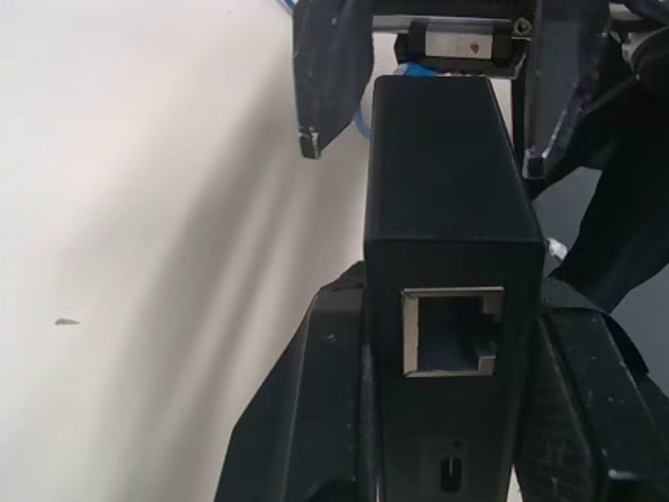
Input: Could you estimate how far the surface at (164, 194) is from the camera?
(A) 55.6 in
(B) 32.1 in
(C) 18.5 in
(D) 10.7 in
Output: (D) 10.7 in
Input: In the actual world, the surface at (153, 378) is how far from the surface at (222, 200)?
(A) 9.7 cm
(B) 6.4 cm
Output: (A) 9.7 cm
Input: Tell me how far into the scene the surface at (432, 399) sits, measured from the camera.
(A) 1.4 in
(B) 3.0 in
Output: (B) 3.0 in
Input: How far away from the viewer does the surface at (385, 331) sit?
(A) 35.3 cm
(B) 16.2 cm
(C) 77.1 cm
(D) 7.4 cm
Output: (D) 7.4 cm
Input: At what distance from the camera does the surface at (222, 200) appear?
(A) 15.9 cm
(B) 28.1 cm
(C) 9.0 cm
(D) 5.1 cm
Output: (B) 28.1 cm
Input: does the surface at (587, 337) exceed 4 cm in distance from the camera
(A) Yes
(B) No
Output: (A) Yes
